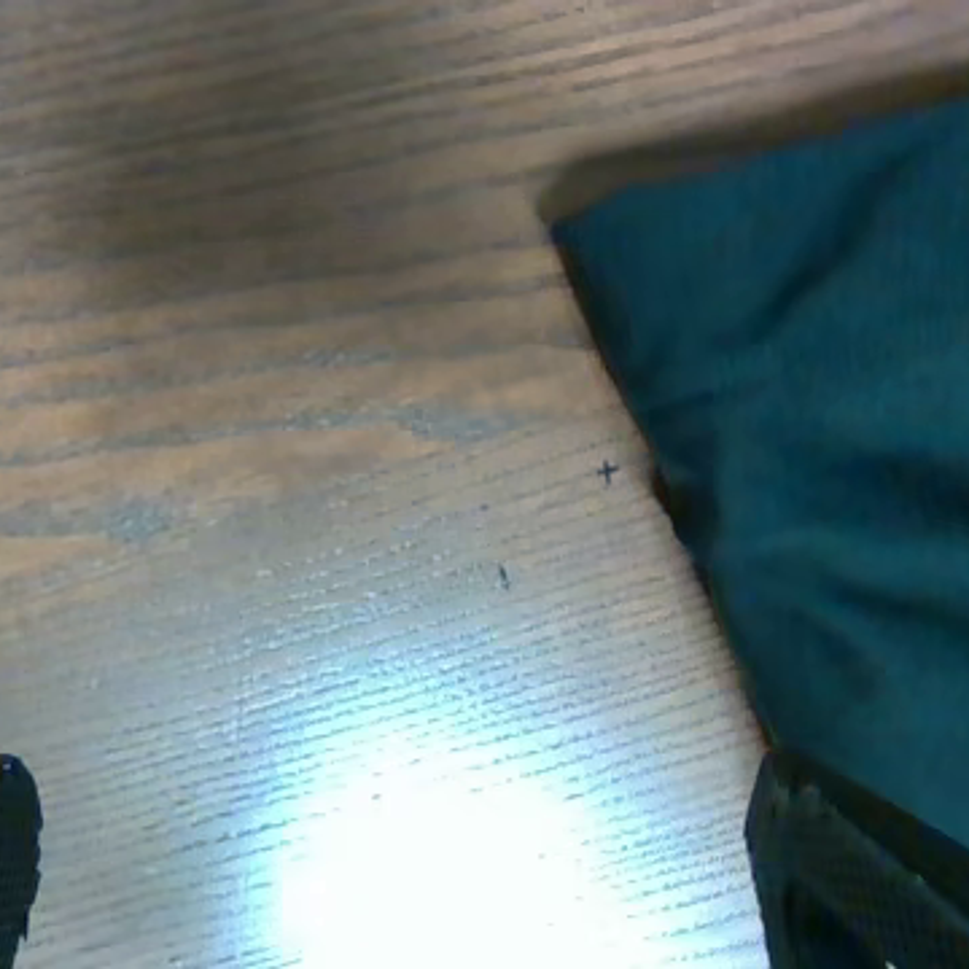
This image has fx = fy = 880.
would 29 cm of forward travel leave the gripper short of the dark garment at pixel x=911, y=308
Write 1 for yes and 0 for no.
0

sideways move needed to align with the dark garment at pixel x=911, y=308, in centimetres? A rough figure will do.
13 cm right

